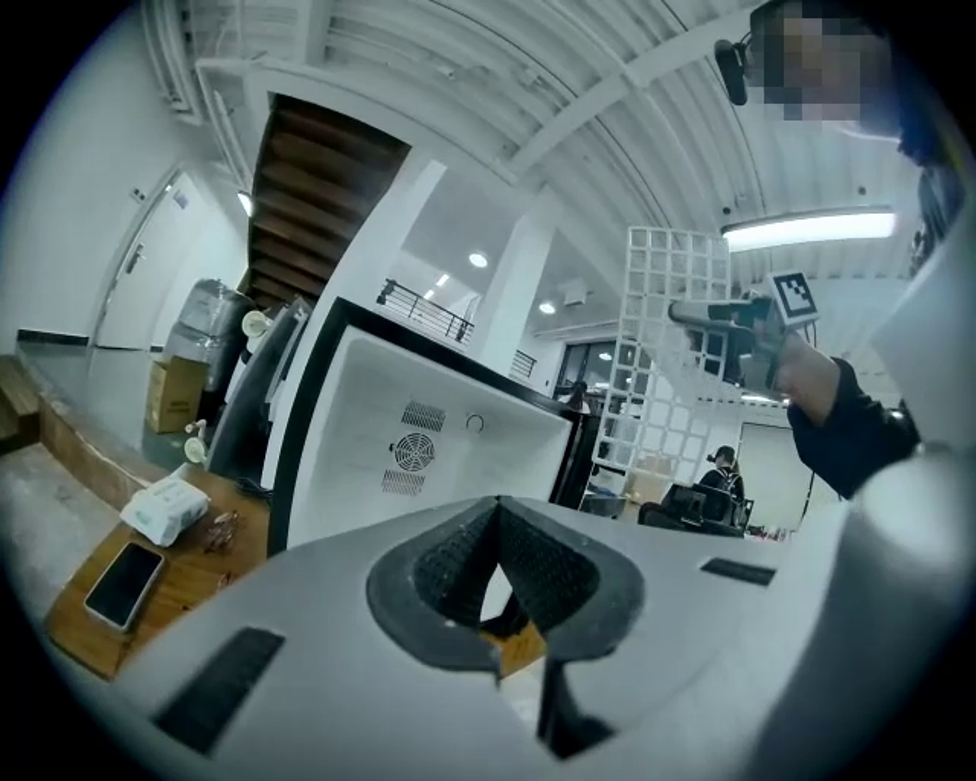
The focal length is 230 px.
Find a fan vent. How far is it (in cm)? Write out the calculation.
Location: (421, 415)
Edge pixels: (405, 411), (442, 421)
Size in the image = √((442 - 405)² + (421 - 411)²) = 38 px
Real size ≈ 8.3 cm
Distance from the camera = focal length · real size / size in the image = 230 · 8.3 / 38 = 50.2 cm
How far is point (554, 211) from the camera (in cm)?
153.3
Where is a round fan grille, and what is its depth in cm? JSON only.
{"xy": [415, 452], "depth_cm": 46.4}
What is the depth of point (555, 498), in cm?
39.8
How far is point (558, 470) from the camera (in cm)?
40.9
